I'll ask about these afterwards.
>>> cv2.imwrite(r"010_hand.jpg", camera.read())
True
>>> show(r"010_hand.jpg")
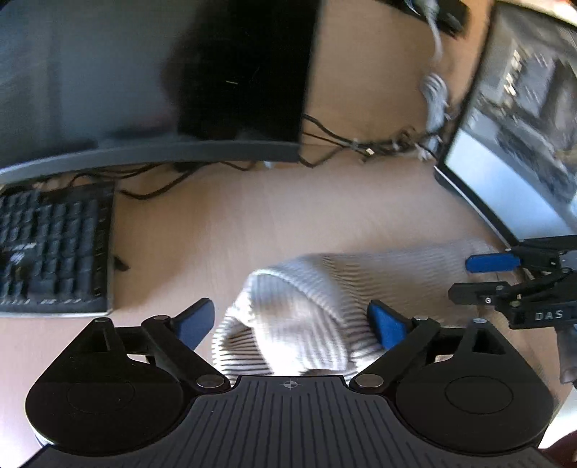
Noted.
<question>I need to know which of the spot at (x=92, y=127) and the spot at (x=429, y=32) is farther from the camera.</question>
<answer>the spot at (x=429, y=32)</answer>
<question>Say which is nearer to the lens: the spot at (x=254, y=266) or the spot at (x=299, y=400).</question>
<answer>the spot at (x=299, y=400)</answer>
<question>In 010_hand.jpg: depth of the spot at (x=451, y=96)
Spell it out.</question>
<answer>forty-two centimetres</answer>
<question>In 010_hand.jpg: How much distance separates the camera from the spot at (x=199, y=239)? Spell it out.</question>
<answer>twenty-six centimetres</answer>
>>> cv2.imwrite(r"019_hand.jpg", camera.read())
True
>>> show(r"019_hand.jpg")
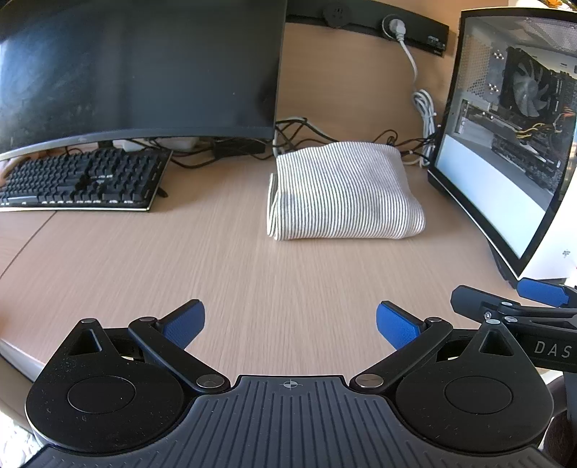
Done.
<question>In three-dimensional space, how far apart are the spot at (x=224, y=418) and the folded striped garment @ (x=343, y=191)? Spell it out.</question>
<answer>twenty-nine centimetres</answer>
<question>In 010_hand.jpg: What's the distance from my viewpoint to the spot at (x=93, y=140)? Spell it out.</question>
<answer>seventeen centimetres</answer>
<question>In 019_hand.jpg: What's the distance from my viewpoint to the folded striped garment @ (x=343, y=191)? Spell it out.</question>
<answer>thirty-one centimetres</answer>
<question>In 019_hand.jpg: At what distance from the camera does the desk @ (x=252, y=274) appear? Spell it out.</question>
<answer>twenty-seven centimetres</answer>
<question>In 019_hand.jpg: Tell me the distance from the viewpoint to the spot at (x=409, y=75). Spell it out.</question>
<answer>forty-seven centimetres</answer>
